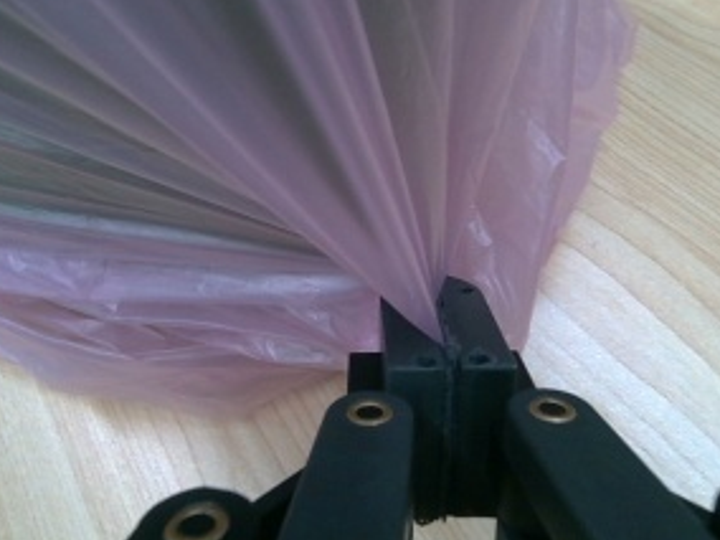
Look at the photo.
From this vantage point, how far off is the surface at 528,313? 153 millimetres
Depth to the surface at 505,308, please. 150 millimetres
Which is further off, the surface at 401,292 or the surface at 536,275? the surface at 536,275
